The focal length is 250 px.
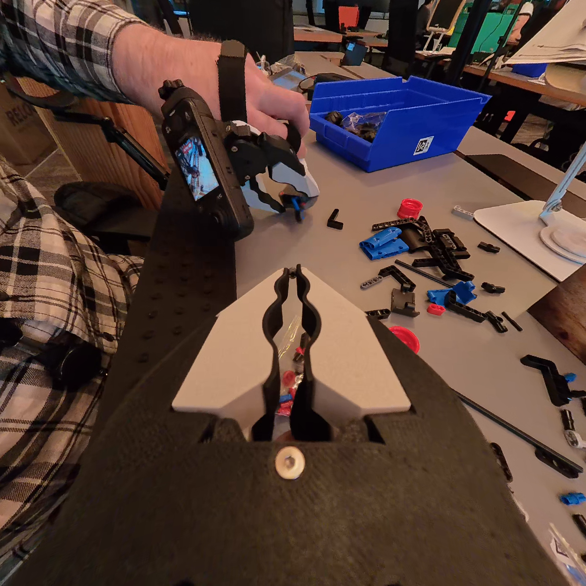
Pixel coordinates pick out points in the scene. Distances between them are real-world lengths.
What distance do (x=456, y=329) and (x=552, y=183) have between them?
475mm

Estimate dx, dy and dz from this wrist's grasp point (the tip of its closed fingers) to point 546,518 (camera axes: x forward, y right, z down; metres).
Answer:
(0.005, 0.161, 0.159)

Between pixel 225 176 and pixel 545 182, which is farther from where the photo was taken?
pixel 545 182

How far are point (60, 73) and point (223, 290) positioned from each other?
29.7 centimetres

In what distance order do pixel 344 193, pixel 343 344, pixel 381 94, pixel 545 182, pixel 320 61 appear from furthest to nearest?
pixel 320 61, pixel 381 94, pixel 545 182, pixel 344 193, pixel 343 344

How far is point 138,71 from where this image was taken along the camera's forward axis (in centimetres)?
23.1

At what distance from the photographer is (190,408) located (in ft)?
0.207

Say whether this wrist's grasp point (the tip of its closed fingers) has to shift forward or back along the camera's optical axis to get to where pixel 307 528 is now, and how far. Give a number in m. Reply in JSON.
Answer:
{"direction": "back", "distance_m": 0.111}

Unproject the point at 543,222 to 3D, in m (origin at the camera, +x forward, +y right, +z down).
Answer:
(0.377, 0.384, -0.109)

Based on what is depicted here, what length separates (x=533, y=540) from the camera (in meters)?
0.043

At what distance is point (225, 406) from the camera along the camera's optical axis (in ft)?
0.208

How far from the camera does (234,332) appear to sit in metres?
0.086

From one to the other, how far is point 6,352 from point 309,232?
31.2cm

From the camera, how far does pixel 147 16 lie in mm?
3494

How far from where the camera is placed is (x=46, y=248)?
0.216 metres

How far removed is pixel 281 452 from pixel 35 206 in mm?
331

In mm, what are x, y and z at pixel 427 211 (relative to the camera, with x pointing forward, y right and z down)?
(393, 215, -130)

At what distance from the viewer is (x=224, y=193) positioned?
20.0 centimetres

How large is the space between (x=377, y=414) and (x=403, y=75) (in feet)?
9.846

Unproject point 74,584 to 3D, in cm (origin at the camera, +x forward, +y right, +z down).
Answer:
(3.6, -3.2, 4.3)

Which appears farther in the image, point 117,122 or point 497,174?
point 117,122

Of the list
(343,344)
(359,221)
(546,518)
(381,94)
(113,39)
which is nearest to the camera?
(343,344)

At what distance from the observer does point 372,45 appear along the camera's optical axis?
3158mm

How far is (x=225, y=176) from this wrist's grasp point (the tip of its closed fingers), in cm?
11.0

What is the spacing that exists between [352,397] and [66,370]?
25.1cm

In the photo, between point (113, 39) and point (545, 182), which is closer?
point (113, 39)

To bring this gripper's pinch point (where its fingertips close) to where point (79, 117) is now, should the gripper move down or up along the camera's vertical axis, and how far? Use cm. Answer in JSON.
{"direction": "up", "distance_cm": 30.7}
